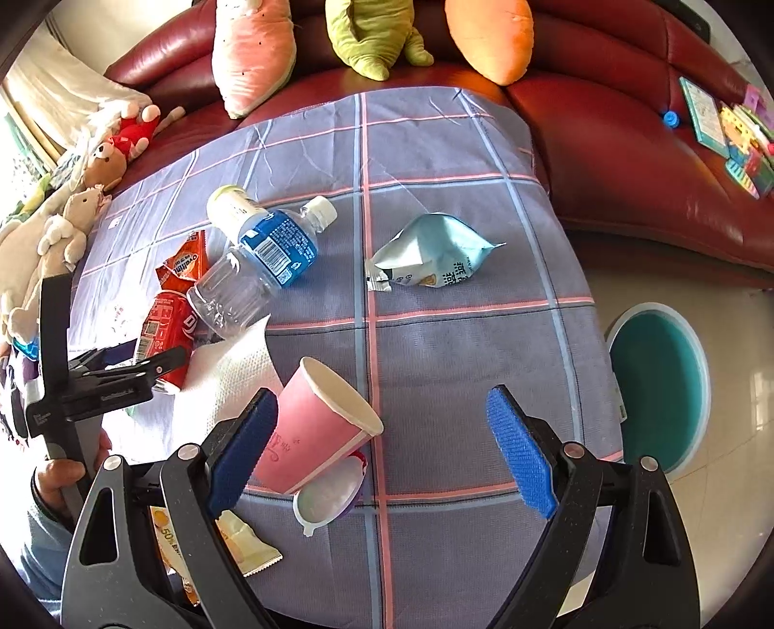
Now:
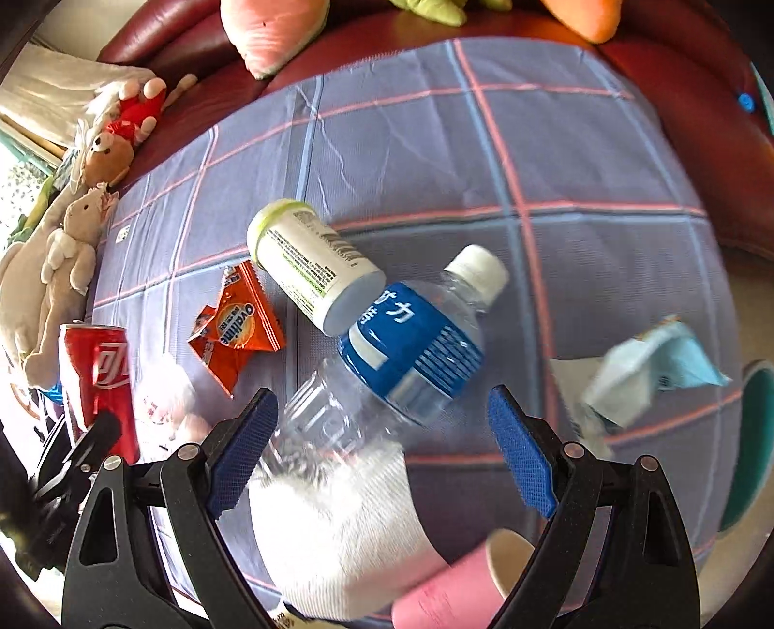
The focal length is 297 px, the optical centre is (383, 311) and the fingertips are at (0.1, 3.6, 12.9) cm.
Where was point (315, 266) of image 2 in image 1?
[238, 210]
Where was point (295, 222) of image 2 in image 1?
[233, 193]
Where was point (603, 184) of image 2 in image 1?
[432, 168]
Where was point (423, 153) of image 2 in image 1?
[318, 165]
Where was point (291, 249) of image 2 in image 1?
[229, 204]
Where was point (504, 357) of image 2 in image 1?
[340, 262]
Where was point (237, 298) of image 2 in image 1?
[191, 250]
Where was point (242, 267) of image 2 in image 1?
[199, 232]
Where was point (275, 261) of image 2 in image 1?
[219, 212]
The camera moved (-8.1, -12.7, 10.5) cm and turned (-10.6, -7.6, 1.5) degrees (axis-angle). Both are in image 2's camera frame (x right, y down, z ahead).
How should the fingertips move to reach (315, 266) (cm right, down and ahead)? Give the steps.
Same point in image 1: (238, 210)
Lens distortion: too large to triangulate
Depth ≈ 16.0 cm
Right of the camera ≈ -3.8 cm
Down from the camera ≈ -2.5 cm
Offset = (right, down, depth) − fingertips = (-3.8, -2.5, 16.0) − (0.1, 3.6, 12.9) = (-3.9, -6.1, 3.1) cm
Between the fingers? no
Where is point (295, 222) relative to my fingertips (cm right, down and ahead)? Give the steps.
Same point in image 1: (233, 193)
Lens distortion: too large to triangulate
Depth ≈ 17.2 cm
Right of the camera ≈ -5.4 cm
Down from the camera ≈ -5.5 cm
Offset = (right, down, depth) − fingertips = (-5.4, -5.5, 17.2) − (0.1, 3.6, 12.9) = (-5.5, -9.1, 4.3) cm
Between the fingers? no
